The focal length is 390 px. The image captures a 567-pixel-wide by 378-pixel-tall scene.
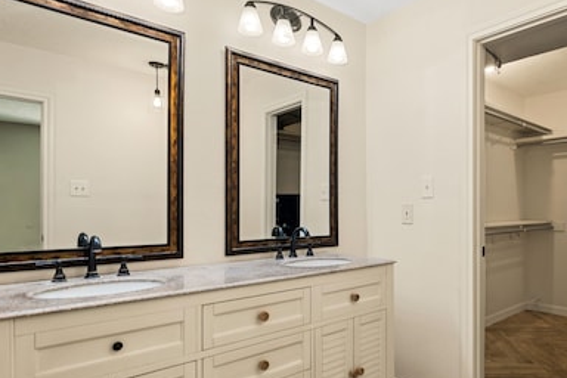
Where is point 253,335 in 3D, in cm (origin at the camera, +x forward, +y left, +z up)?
(149, 10, -55)

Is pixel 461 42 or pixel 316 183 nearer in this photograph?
pixel 461 42

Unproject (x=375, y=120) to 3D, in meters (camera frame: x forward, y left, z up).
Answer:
(2.52, -0.63, 0.45)

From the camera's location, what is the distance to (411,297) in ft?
7.37

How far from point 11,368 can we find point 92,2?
137cm

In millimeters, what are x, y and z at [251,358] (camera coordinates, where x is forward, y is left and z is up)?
(1489, 105, -639)

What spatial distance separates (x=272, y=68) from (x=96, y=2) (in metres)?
0.82

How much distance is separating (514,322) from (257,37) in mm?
3582

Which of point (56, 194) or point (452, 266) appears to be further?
point (452, 266)

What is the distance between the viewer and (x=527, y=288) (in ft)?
13.0

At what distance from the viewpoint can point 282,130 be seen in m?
2.25

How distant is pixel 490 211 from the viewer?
368cm

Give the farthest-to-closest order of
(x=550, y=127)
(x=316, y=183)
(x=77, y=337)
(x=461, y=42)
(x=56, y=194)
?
(x=550, y=127) > (x=316, y=183) > (x=461, y=42) > (x=56, y=194) > (x=77, y=337)

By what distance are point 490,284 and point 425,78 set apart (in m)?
2.49

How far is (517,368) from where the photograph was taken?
2.53 meters

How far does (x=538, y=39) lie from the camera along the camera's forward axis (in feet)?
6.19

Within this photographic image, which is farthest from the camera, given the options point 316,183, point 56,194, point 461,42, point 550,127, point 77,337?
point 550,127

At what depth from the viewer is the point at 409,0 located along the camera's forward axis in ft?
7.56

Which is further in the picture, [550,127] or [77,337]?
[550,127]

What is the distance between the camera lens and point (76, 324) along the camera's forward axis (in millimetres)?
1205

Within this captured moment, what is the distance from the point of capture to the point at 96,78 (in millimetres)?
1796

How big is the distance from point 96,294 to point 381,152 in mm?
1707

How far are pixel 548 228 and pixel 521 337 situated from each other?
138cm
